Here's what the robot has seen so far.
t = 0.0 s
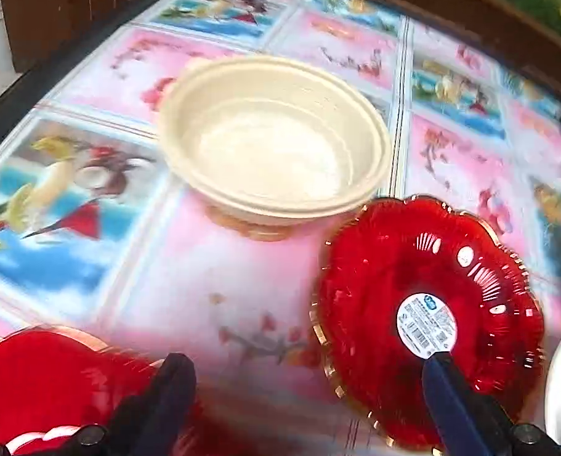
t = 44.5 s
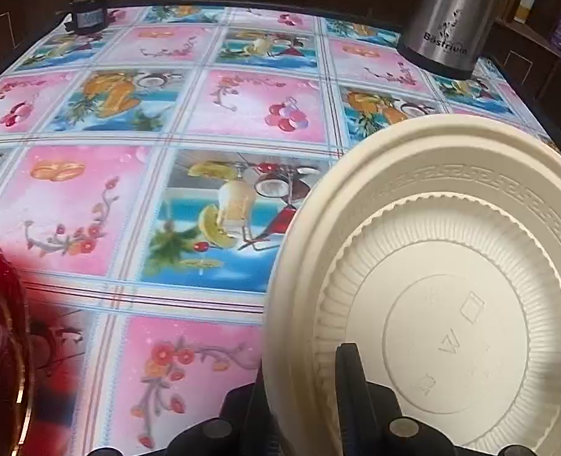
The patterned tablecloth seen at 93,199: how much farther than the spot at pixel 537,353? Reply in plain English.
Estimated 0.128 m.
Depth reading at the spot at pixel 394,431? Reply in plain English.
It's about 0.069 m away.
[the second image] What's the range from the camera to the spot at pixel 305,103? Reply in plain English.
It's about 0.370 m away.
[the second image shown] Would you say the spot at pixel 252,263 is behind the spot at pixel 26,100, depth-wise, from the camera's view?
no
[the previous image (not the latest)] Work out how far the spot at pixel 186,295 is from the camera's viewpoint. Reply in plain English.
Maybe 0.202 m.
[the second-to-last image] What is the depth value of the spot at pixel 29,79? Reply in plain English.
The spot at pixel 29,79 sits about 0.275 m away.
